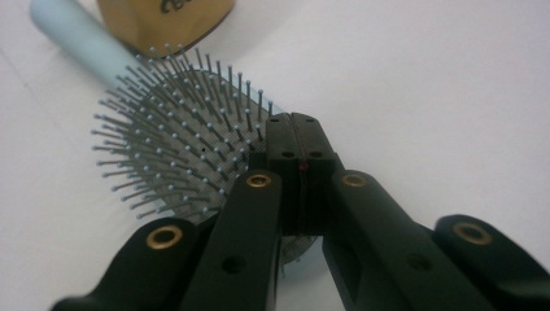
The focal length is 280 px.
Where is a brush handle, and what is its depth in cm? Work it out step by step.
Position in the image: (60, 16)
Edge pixels: (69, 51), (96, 21)
Size in pixels = √((96 − 69)² + (51 − 21)²) = 40 px
Physical size ≈ 2.5 cm
Distance from the camera = focal length × physical size / size in pixels = 280 × 2.5 / 40 = 17.5 cm
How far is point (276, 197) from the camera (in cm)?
7.2
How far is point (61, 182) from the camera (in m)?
0.153
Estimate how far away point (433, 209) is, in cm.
12.4
